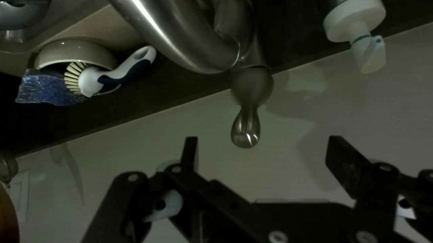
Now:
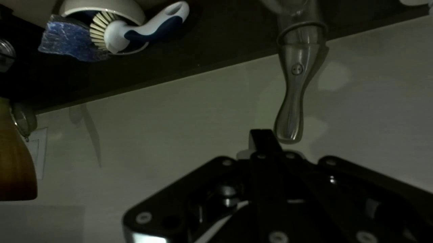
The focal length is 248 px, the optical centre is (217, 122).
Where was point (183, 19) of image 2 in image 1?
[151, 61]
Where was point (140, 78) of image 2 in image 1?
[117, 115]
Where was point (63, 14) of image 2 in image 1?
[37, 67]
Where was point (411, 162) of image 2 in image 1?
hidden
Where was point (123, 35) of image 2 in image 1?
[96, 80]
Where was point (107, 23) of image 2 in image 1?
[81, 71]
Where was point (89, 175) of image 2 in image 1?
[73, 213]
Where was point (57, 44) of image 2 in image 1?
[33, 94]
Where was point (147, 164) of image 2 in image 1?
hidden
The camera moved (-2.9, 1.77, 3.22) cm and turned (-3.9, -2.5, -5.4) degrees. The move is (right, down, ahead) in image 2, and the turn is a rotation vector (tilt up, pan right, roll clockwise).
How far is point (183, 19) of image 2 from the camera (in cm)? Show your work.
Match in image 1: (151, 61)
Lens distortion: small
Without the rotation = (151, 61) rotated by (3.9, 2.5, 5.4) degrees = (168, 38)
Disparity in y = 38 − 19 = 19 px
Pixels from centre = 38 − 122 = -84 px
Depth = (focal length × move down − pixels from centre × move ahead) ÷ disparity = (248 × 1.77 − (-84) × 3.22) ÷ 19 = (438.96 − (-270.48)) ÷ 19 = 709.44 ÷ 19 = 37.3 cm
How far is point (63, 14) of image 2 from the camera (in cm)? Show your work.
Match in image 1: (37, 67)
Lens distortion: small
Without the rotation = (37, 67) rotated by (3.9, 2.5, 5.4) degrees = (56, 35)
Disparity in y = 35 − 14 = 21 px
Pixels from centre = 35 − 122 = -87 px
Depth = (focal length × move down − pixels from centre × move ahead) ÷ disparity = (248 × 1.77 − (-87) × 3.22) ÷ 21 = (438.96 − (-280.14)) ÷ 21 = 719.1 ÷ 21 = 34.2 cm
